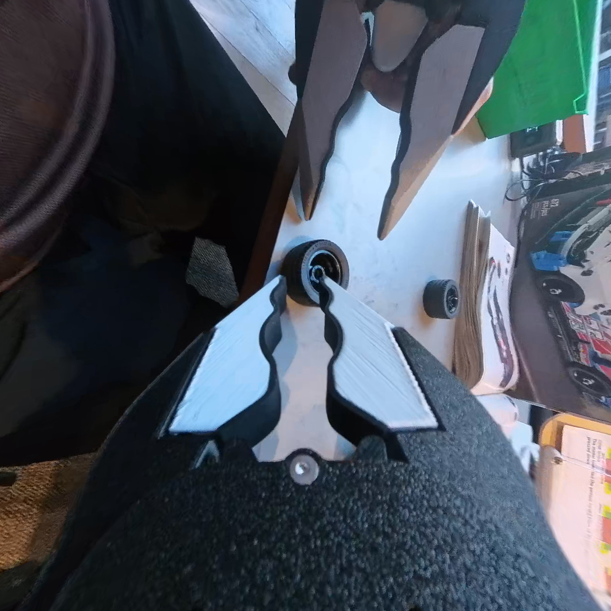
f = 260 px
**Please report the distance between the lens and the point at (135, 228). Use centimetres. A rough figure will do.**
22

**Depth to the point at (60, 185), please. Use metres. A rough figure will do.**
0.14

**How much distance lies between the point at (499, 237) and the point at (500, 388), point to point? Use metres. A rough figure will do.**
0.24

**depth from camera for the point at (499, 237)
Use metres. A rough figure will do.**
0.43

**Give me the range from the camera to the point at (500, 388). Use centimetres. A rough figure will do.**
38

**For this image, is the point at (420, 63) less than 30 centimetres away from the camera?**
Yes

